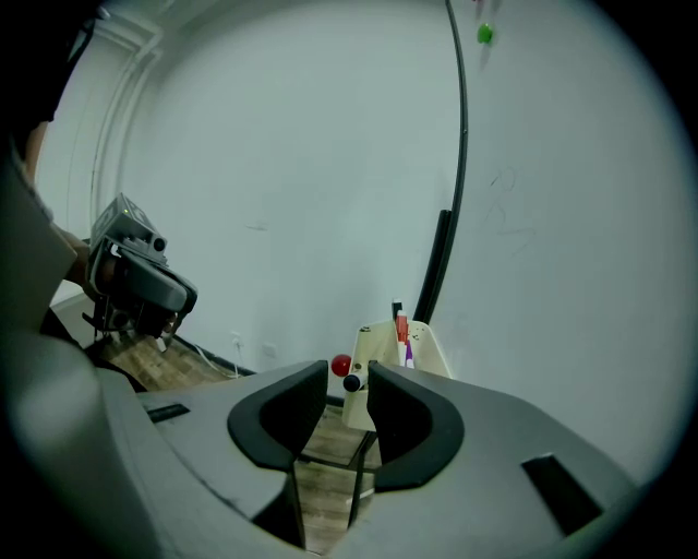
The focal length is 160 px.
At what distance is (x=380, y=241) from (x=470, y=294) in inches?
18.64

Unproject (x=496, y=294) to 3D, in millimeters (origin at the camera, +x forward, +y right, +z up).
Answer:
(99, 110, -11)

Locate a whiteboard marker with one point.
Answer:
(352, 382)

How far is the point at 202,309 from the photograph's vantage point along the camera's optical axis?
2.679 ft

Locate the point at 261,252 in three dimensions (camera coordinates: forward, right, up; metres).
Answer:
(0.663, -0.387, 0.118)

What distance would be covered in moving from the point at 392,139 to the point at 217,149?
83.9 cm

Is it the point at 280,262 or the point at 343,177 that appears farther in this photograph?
the point at 280,262

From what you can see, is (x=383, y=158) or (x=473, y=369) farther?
(x=383, y=158)

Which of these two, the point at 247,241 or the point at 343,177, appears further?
the point at 247,241

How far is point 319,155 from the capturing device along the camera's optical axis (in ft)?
1.74

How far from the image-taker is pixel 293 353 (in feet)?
2.53

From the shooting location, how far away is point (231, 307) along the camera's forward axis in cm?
76.6

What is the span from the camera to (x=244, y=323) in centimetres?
77.7

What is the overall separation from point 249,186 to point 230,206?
0.455 feet

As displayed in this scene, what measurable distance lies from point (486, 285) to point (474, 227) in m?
0.06

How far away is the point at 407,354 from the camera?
0.621ft

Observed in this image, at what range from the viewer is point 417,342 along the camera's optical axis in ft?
0.75

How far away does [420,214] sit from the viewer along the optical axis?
1.773ft
